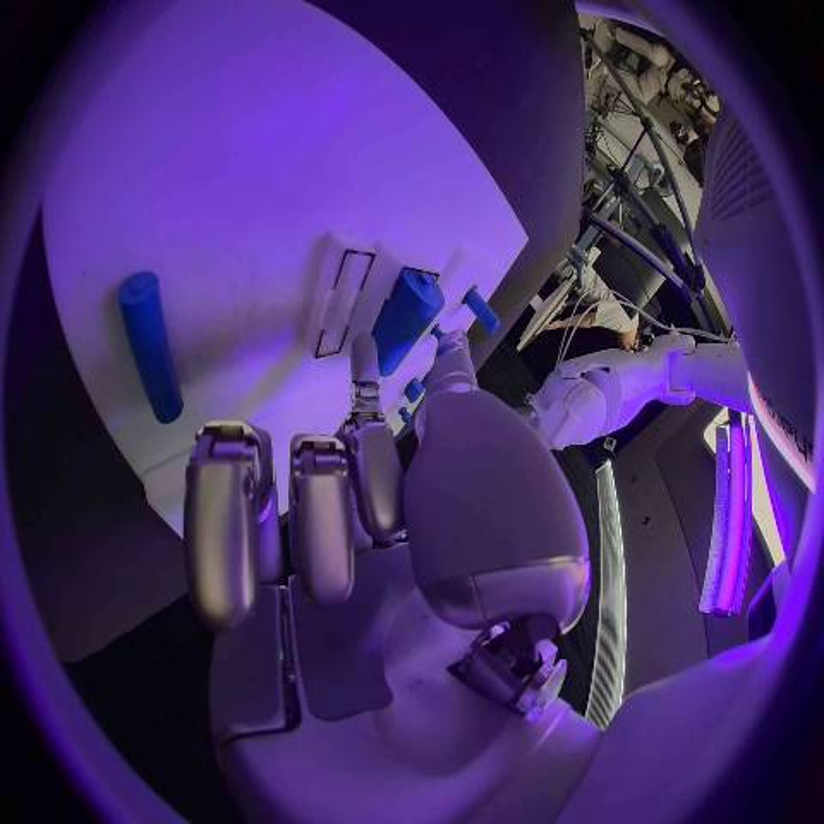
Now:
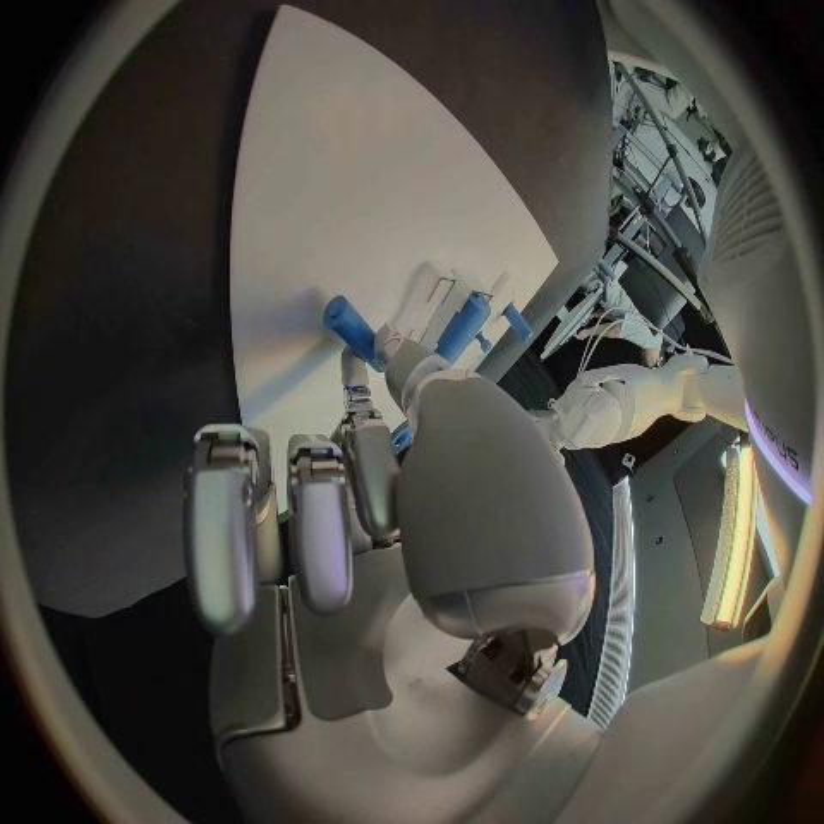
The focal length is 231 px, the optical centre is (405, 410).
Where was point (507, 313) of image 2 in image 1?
[469, 301]
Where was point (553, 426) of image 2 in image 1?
[534, 424]
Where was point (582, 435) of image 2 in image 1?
[565, 432]
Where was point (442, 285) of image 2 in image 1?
[351, 262]
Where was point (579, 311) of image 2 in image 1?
[553, 300]
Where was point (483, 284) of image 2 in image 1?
[425, 261]
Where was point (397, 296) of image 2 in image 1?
[294, 286]
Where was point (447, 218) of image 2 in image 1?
[349, 167]
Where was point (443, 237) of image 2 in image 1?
[349, 195]
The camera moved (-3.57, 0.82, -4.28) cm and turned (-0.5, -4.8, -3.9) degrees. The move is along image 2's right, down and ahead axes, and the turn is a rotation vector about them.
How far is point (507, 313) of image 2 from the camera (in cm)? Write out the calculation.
Match in image 1: (469, 301)
Lens distortion: too large to triangulate
Depth ≈ 25.9 cm
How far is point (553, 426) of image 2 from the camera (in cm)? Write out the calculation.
Match in image 1: (534, 424)
Lens distortion: too large to triangulate
Depth ≈ 36.3 cm
